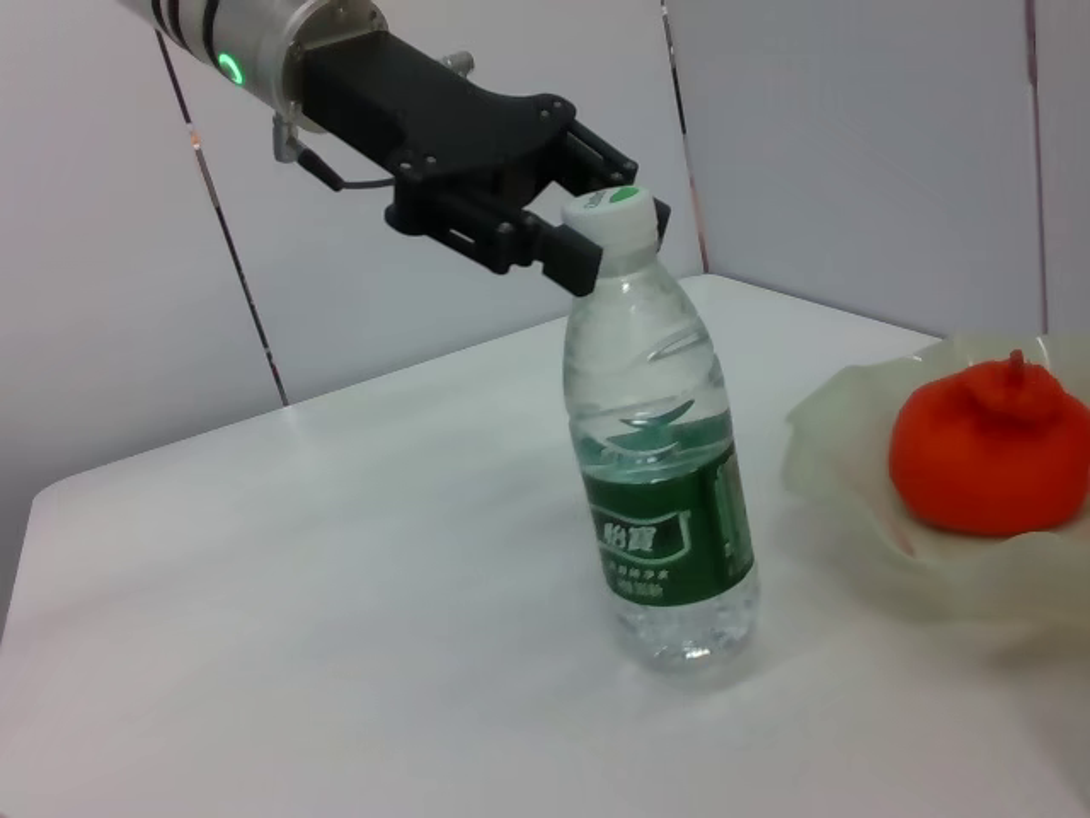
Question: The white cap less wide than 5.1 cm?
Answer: yes

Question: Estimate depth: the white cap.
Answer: Roughly 37 cm.

